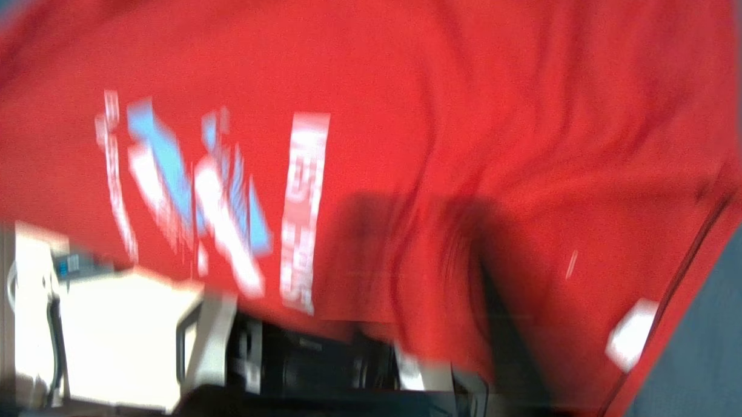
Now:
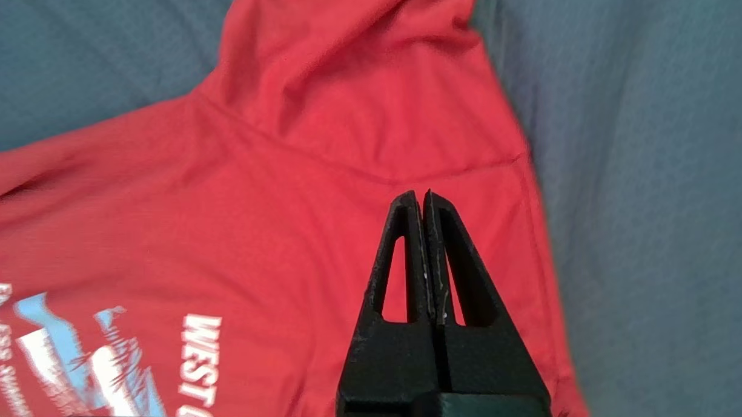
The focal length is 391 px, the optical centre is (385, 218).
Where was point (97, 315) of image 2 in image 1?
[201, 122]
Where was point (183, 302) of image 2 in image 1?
[290, 99]
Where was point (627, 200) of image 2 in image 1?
out of view
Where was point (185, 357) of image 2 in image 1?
[291, 161]
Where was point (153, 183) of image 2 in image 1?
out of view
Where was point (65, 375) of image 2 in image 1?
[171, 189]
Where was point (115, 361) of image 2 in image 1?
[220, 171]
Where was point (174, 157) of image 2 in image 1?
out of view
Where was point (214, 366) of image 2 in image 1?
[321, 168]
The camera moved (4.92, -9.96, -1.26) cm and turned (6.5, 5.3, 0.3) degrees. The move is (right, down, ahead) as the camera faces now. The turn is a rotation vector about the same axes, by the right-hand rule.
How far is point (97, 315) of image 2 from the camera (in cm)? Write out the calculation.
Match in image 1: (201, 122)
Lens distortion: small
Corrected for the turn = (201, 122) rotated by (-6.5, -5.3, -0.3) degrees = (159, 166)
Parallax in y = 166 − 315 = -149 px
Pixels from centre = 166 − 218 = -52 px
Depth = (focal length × move down − pixels from centre × move ahead) / parallax = (391 × (-9.96) − (-52) × (-1.26)) / (-149) = (-3894.36 − 65.52) / (-149) = -3959.88 / (-149) = 26.6 cm
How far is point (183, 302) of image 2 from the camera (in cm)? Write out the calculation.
Match in image 1: (290, 99)
Lens distortion: small
Corrected for the turn = (290, 99) rotated by (-6.5, -5.3, -0.3) degrees = (253, 144)
Parallax in y = 144 − 302 = -158 px
Pixels from centre = 144 − 218 = -74 px
Depth = (focal length × move down − pixels from centre × move ahead) / parallax = (391 × (-9.96) − (-74) × (-1.26)) / (-158) = (-3894.36 − 93.24) / (-158) = -3987.6 / (-158) = 25.2 cm
